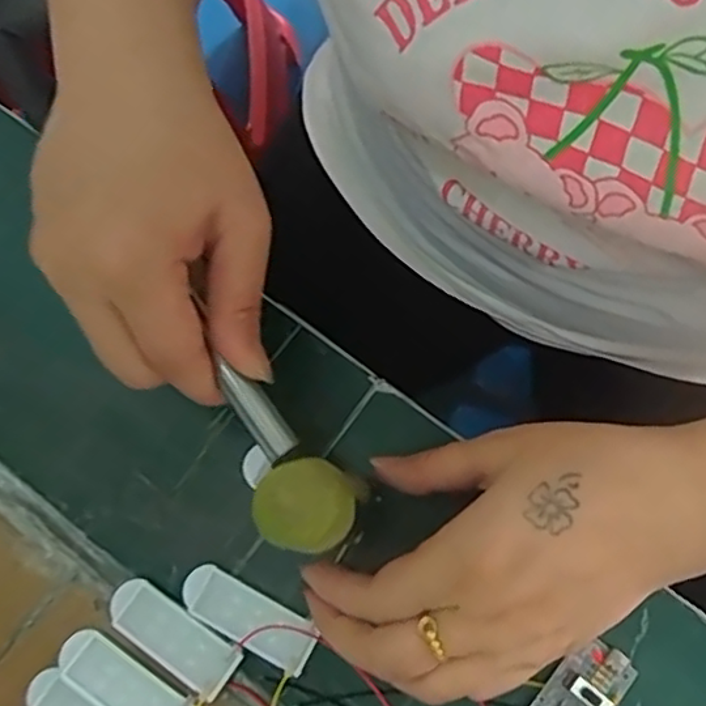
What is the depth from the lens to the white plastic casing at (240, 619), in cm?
29.8
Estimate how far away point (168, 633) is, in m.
0.29
